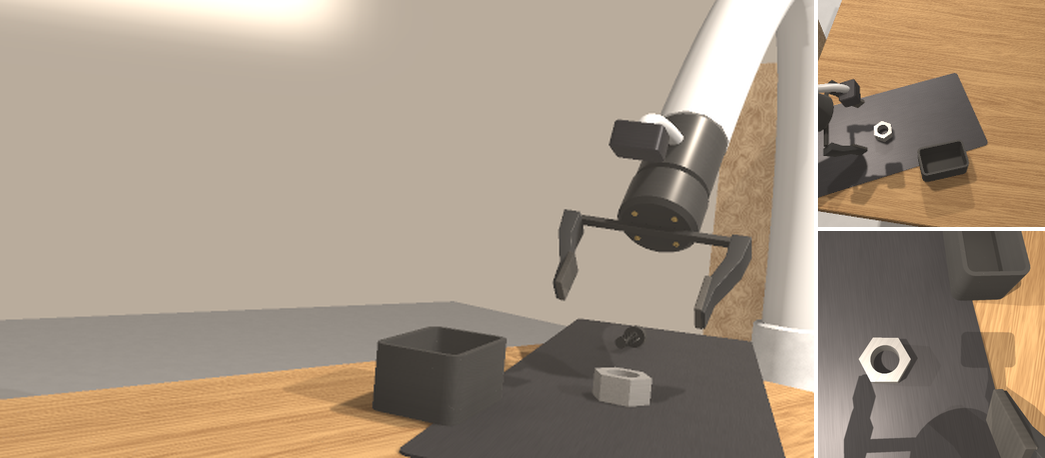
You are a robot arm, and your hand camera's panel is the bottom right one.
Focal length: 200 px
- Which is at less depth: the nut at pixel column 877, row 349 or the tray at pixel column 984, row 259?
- It's the nut.
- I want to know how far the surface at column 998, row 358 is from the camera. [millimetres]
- 206 millimetres or so.
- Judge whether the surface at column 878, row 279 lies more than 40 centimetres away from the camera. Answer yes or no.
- no
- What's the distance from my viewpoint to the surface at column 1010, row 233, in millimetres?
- 203 millimetres or so.
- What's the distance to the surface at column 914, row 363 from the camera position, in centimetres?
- 19.0 centimetres or so.
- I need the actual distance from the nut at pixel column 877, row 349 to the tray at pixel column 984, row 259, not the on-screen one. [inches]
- About 6.3 inches, straight-line.
